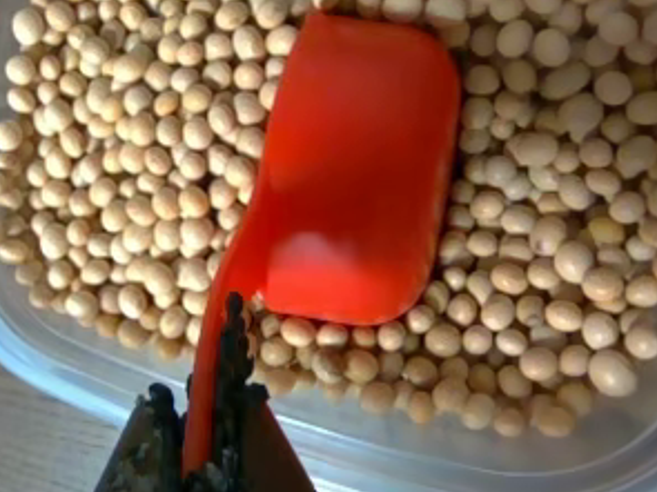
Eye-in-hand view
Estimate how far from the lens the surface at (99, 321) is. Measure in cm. 15.7cm
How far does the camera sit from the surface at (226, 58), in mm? 151mm
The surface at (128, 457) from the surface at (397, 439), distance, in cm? 8.0cm
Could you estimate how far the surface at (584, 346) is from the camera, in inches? 5.8in
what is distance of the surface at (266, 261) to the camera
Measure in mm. 131mm
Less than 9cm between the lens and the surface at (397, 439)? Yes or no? No
